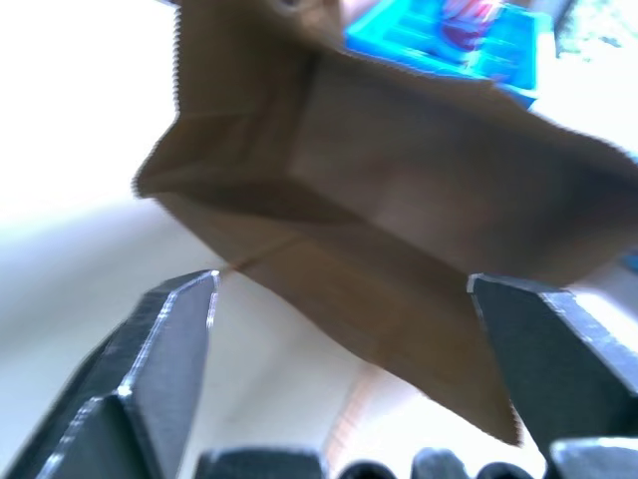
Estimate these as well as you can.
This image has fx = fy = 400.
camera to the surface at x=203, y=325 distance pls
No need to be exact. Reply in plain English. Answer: Somewhere near 9 centimetres.
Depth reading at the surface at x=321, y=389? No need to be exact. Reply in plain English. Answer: 21 centimetres.
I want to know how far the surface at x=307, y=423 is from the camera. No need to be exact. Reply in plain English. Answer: Estimated at 20 centimetres.
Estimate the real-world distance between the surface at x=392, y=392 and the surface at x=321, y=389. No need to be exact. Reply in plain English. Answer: I'd say 4 centimetres.
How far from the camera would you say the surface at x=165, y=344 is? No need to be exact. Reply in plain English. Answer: Looks like 7 centimetres.
